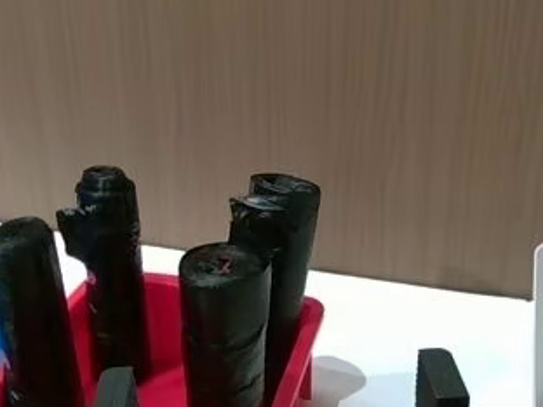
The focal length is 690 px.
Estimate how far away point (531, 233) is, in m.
0.58
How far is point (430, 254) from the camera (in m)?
0.62
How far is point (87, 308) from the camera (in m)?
0.49
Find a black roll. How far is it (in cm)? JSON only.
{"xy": [223, 277], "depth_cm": 32.7}
